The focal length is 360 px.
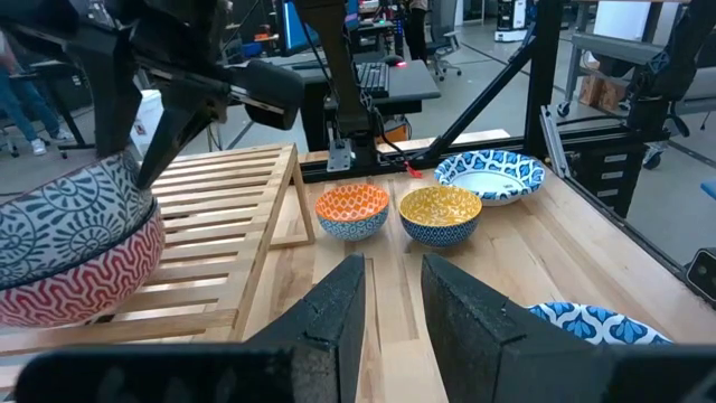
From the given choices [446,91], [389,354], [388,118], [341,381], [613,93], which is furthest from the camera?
[446,91]

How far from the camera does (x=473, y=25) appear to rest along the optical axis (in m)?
6.03

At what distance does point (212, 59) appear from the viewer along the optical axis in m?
0.25

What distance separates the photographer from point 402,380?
37.0 centimetres

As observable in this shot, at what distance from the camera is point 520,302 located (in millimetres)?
439

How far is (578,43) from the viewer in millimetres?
3210

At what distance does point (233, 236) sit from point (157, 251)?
0.240ft

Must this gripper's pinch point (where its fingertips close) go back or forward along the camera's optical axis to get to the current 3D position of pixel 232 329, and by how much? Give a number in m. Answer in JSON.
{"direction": "forward", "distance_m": 0.120}

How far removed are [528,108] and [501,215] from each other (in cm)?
29.6

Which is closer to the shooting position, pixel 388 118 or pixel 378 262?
pixel 378 262

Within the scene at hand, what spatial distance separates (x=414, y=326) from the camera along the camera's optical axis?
0.43 m

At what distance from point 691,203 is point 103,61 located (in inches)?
112.73

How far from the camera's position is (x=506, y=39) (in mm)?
5669

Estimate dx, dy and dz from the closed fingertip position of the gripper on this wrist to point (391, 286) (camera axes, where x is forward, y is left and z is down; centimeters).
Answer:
(38.1, -3.0, 9.0)

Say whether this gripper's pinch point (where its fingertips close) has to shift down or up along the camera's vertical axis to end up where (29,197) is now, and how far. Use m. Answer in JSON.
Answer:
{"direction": "up", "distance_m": 0.023}

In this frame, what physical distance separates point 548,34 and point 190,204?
68.4 centimetres

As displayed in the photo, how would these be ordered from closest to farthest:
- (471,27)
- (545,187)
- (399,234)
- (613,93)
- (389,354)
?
(389,354)
(399,234)
(545,187)
(613,93)
(471,27)

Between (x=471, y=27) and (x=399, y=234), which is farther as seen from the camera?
(x=471, y=27)

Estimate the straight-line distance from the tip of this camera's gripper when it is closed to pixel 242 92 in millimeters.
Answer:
192

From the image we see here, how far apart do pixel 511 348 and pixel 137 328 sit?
10.13 inches

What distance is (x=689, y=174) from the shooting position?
7.909ft

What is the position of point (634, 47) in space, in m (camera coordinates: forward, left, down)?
(2.659, -2.032, -1.167)

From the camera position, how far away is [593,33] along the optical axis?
3199 millimetres

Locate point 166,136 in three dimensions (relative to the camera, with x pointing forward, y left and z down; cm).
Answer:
(23.7, 12.8, -4.5)

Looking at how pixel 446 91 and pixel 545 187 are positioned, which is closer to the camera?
pixel 545 187

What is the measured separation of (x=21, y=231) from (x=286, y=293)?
33.7cm

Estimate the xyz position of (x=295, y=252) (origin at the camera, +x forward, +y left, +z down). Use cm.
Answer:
(58.5, 10.5, 7.6)
